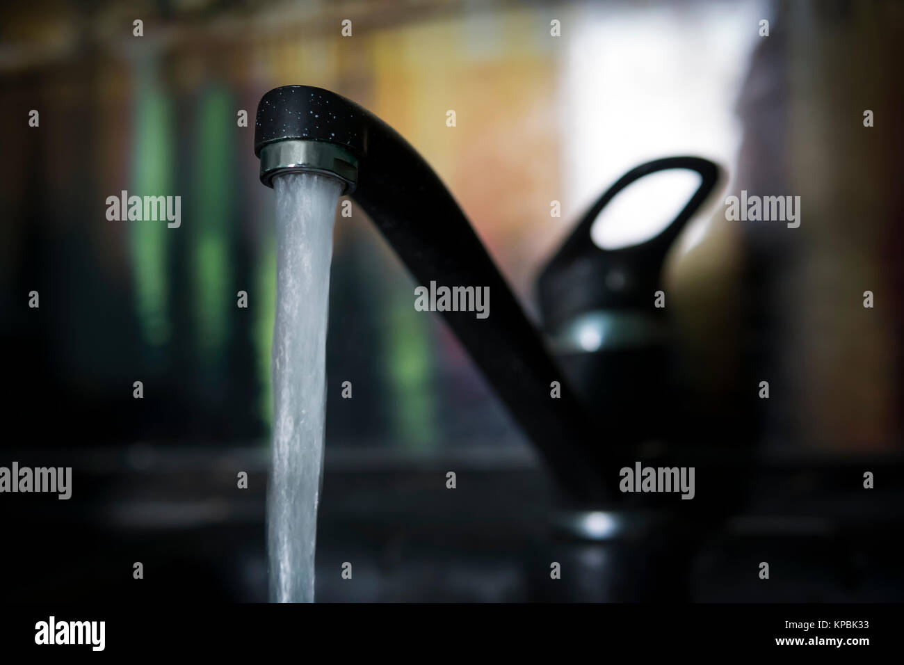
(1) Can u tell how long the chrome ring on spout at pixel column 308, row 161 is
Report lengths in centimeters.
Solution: Around 2.4 centimeters.
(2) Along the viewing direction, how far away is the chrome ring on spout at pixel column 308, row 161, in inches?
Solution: Around 8.5 inches.
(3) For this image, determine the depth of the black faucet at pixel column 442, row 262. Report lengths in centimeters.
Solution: Around 26.4 centimeters.
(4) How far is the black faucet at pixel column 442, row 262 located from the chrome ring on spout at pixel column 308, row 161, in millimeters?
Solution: Around 62 millimeters.
